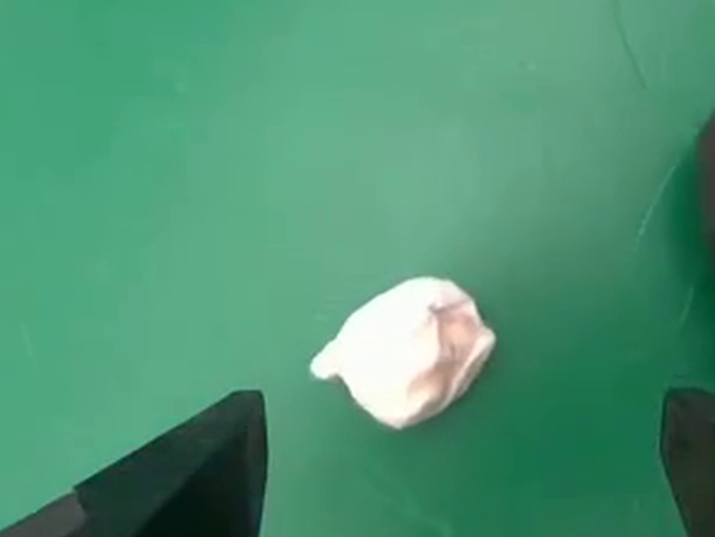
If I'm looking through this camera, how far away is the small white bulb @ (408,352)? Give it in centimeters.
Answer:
around 16.0 cm
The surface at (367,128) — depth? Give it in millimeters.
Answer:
around 193 mm
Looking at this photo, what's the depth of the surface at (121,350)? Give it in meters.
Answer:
around 0.198 m
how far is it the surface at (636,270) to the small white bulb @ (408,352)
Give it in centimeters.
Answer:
around 6.1 cm
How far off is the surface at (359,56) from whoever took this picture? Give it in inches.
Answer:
around 7.7 in
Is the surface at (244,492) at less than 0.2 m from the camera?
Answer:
yes
